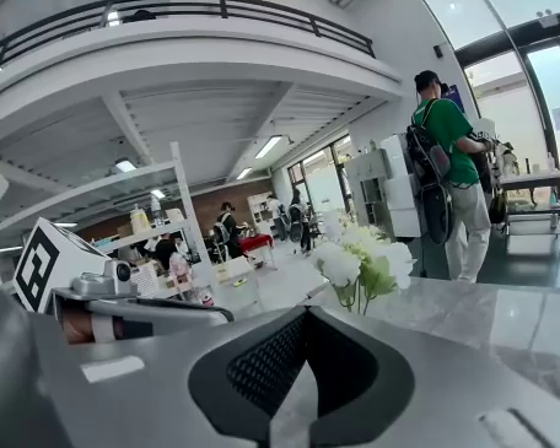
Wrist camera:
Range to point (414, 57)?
Maybe 184 cm.
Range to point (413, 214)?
Maybe 240 cm.
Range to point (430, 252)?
Maybe 189 cm.
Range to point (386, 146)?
Maybe 267 cm.
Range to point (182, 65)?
Maybe 116 cm.
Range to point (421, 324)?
Maybe 33 cm.
